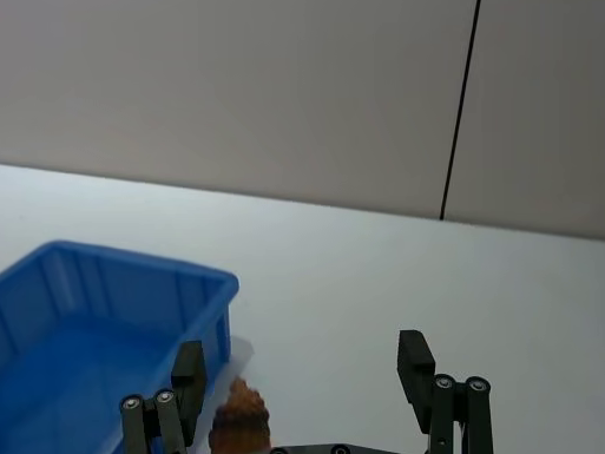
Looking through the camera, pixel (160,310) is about 382 mm away.
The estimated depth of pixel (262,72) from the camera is 551 mm.
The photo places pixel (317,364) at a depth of 372 mm.
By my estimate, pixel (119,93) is 610 mm from the camera.
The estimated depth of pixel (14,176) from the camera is 674 mm.
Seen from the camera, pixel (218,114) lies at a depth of 591 mm.
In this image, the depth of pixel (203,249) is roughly 516 mm.
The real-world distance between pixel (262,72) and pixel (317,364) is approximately 349 mm.
